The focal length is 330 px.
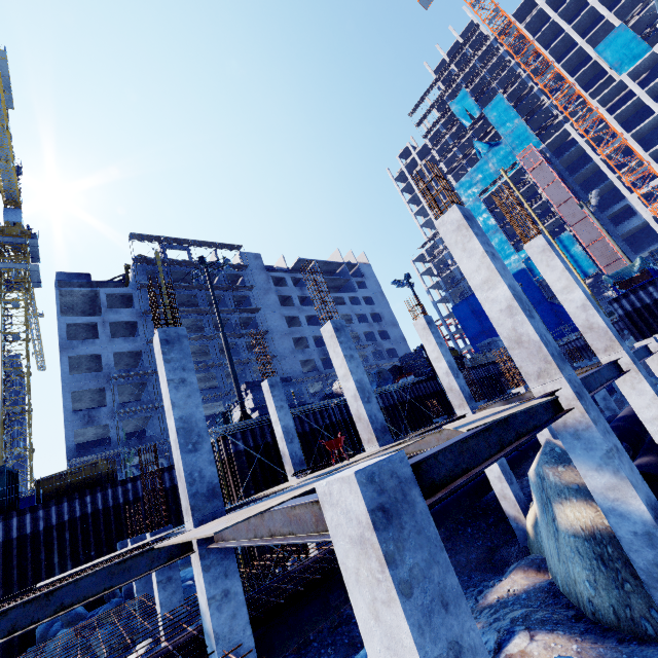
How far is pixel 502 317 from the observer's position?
642 centimetres

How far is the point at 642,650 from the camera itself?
514 centimetres

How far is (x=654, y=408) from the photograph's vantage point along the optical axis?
27.7ft

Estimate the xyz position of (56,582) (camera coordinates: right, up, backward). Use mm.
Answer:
(-6748, -6265, -8133)

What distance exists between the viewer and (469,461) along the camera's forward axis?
372 centimetres

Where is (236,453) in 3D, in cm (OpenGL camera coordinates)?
(-458, -621, -1636)

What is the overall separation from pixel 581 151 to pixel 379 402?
6138 cm

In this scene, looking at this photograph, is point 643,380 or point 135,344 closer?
point 643,380

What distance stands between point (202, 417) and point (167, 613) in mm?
5994

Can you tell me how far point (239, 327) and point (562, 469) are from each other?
44.7 meters

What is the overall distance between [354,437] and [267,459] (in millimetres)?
5851

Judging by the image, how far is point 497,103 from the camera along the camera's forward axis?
64312 mm

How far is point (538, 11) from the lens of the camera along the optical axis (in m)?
60.4

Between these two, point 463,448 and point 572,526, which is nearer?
point 463,448

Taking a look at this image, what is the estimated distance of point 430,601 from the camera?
2.35 metres

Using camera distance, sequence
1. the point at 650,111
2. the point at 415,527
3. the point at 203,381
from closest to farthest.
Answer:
the point at 415,527, the point at 203,381, the point at 650,111

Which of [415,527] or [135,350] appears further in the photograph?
[135,350]

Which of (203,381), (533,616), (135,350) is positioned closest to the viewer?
(533,616)

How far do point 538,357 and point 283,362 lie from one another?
44916 mm

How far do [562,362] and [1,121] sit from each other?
62.9m

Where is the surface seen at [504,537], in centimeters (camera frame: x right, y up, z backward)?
(658, -782, -1235)

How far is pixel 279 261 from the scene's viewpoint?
2682 inches

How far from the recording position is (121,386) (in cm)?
3788
